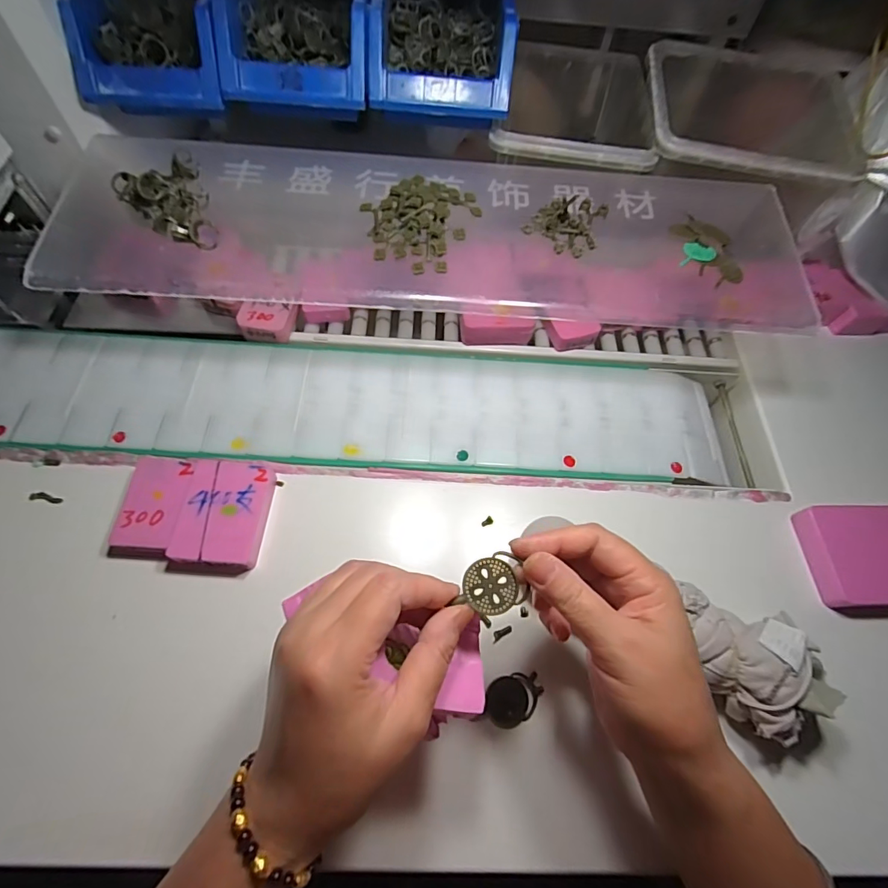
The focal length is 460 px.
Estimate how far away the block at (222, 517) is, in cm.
35.6
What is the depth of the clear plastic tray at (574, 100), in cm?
50.4
